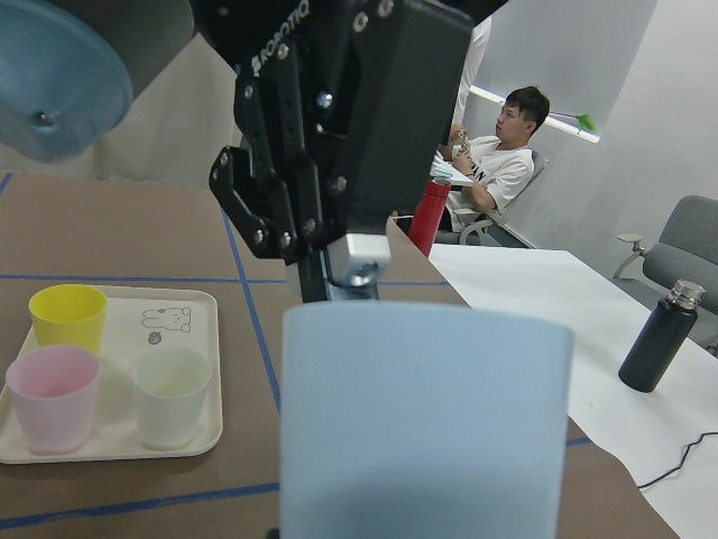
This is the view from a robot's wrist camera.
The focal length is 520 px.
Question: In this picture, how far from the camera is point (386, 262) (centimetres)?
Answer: 17

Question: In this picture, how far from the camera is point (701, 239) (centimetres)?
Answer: 226

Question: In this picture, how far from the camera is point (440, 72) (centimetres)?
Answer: 16

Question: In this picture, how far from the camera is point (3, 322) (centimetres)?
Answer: 65

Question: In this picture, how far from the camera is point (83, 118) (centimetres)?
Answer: 24

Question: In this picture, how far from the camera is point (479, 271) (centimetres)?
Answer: 135

